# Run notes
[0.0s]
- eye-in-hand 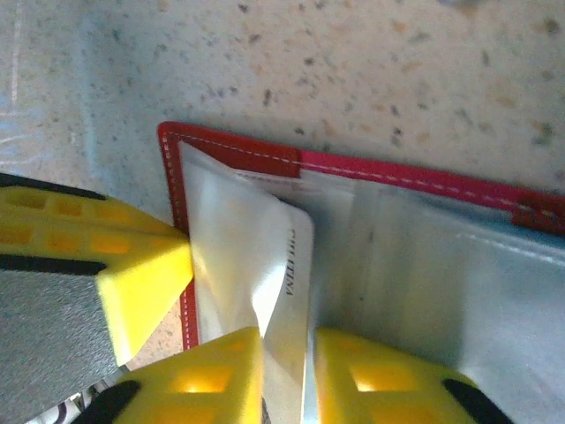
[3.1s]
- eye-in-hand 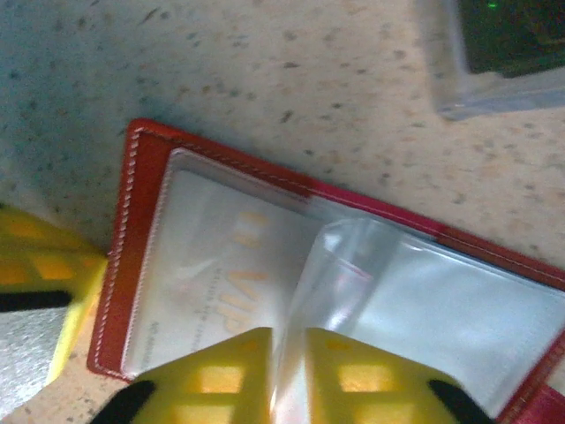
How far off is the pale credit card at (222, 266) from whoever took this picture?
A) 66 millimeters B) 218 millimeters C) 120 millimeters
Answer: C
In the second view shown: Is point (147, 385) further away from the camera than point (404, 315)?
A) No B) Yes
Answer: A
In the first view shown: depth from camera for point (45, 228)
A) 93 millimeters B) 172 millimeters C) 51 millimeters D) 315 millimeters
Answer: A
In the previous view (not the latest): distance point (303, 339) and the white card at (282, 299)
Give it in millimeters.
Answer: 11 millimeters
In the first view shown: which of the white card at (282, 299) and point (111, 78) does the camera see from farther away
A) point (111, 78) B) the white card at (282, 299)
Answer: A
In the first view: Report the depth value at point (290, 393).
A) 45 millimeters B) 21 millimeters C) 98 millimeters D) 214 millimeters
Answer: C
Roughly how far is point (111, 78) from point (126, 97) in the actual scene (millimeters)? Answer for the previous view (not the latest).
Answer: 11 millimeters
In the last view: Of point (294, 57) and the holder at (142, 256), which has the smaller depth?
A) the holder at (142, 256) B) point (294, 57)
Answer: B
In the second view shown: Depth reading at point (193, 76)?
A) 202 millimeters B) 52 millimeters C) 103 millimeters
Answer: C
